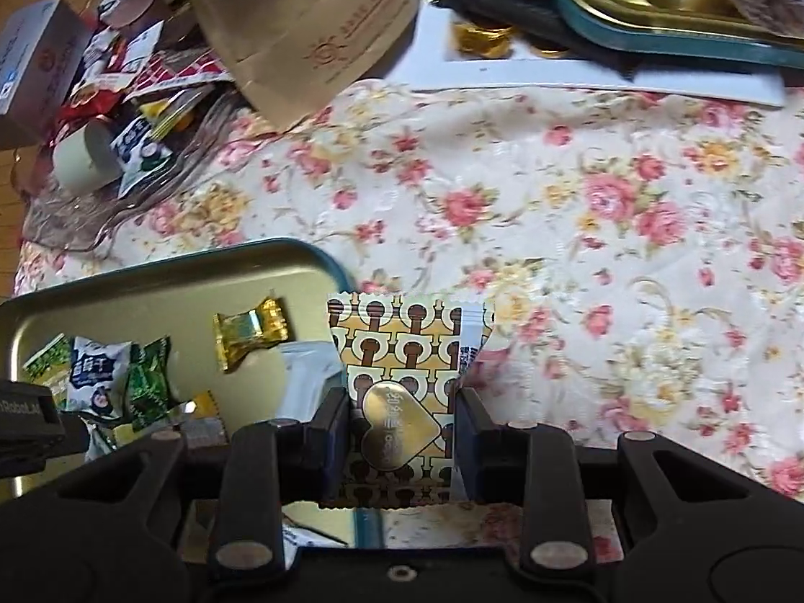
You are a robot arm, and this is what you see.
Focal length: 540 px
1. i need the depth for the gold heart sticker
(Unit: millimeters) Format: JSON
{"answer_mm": 132}
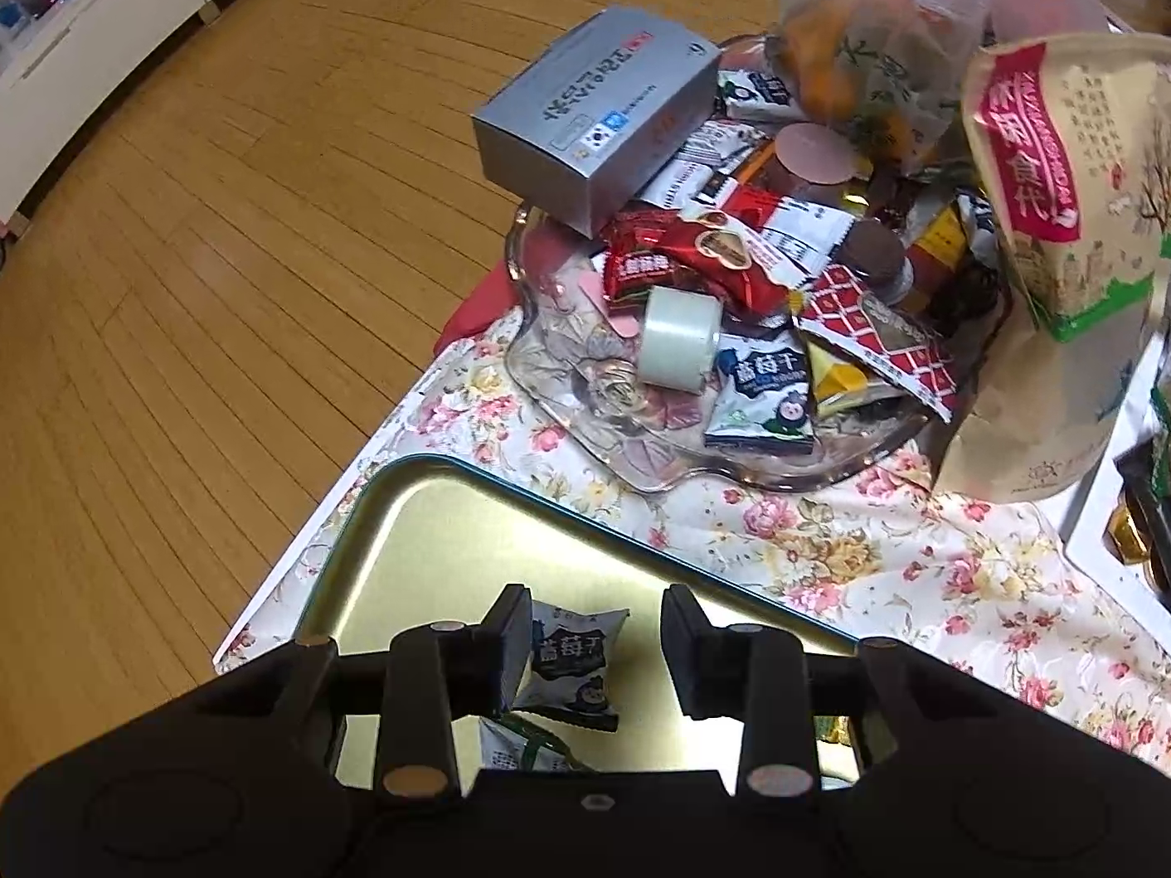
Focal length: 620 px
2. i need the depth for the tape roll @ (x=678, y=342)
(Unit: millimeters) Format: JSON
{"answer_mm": 260}
